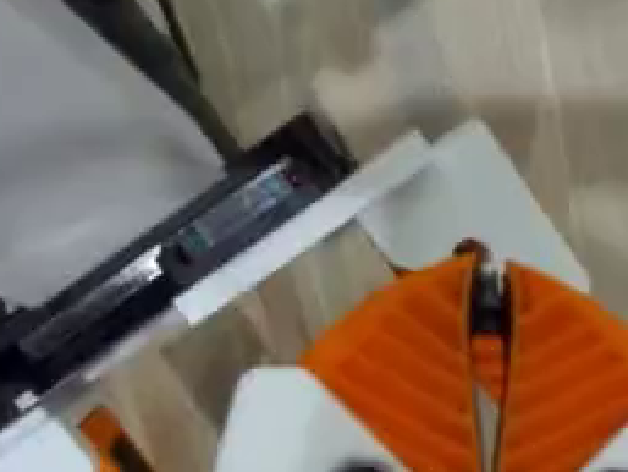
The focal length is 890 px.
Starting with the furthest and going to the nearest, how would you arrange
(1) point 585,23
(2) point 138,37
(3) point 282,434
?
(1) point 585,23, (2) point 138,37, (3) point 282,434

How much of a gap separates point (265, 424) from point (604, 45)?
0.290 m

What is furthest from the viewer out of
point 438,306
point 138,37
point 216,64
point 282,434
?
point 216,64

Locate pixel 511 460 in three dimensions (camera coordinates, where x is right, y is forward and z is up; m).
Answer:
(0.032, 0.141, -0.036)

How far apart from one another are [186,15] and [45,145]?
0.789 feet

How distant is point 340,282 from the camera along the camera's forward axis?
412 mm

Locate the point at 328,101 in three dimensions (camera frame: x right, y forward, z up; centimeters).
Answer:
(0.7, 40.1, 6.0)

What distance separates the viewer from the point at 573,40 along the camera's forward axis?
1.244 ft

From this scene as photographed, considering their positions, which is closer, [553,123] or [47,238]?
[47,238]

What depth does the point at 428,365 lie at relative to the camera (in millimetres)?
163

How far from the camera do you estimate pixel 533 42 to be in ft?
1.254

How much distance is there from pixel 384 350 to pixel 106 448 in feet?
0.387

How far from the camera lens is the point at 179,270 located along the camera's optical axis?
0.715 feet

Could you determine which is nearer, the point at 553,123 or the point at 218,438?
the point at 553,123

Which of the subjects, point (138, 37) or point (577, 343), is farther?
point (138, 37)

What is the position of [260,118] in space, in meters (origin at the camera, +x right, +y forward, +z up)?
(-0.023, 0.408, 0.052)

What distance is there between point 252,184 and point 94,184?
36 mm

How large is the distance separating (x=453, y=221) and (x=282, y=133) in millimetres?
48

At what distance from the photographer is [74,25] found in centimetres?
17.3

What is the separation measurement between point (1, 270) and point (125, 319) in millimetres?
38

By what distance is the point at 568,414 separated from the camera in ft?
0.496

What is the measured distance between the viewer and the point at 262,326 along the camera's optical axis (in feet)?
1.382

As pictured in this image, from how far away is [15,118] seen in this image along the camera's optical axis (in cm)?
17.1
